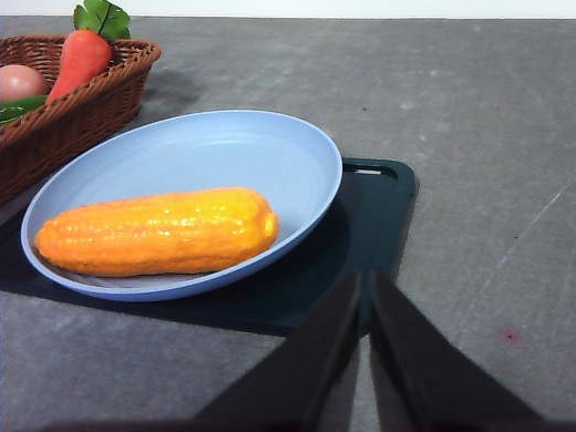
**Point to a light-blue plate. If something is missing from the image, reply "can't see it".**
column 243, row 150

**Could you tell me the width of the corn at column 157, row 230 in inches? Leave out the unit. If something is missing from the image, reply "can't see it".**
1.7

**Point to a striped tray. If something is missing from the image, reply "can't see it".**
can't see it

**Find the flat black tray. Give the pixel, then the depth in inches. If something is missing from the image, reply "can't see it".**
column 369, row 220, 13.1 inches

